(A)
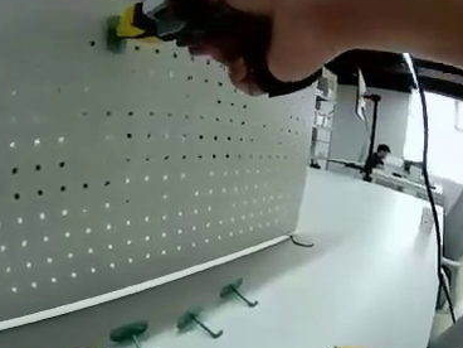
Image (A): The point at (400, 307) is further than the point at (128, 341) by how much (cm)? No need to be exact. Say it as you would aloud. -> Eleven centimetres.
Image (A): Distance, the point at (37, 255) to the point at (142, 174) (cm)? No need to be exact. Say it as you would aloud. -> Fifteen centimetres.
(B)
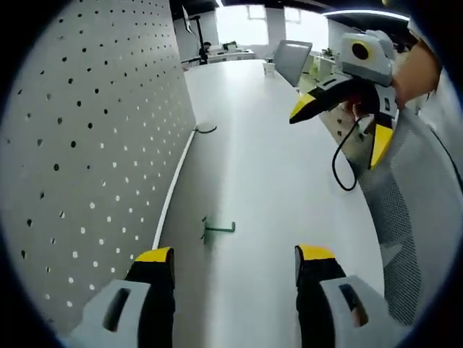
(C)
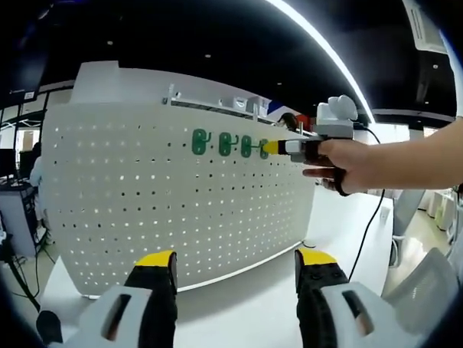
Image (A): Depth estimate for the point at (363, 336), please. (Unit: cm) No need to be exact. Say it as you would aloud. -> Twenty-seven centimetres.
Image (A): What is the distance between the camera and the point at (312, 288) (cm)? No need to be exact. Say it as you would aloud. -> Thirty-eight centimetres.
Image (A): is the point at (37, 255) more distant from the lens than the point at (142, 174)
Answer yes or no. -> No.
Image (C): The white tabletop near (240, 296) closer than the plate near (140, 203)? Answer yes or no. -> No.
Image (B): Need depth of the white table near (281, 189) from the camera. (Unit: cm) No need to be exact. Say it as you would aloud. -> Twenty-four centimetres.
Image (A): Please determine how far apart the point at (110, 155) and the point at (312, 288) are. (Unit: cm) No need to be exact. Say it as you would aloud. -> Thirty-five centimetres.
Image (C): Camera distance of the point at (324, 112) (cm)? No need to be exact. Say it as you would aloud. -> Twenty-three centimetres.
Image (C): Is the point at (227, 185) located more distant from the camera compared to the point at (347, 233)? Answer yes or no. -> No.
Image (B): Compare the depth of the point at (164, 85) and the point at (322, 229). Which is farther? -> The point at (164, 85).
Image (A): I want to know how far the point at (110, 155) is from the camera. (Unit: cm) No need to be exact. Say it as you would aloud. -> Twenty-seven centimetres.
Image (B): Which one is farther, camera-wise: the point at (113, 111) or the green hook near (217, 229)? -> The green hook near (217, 229).
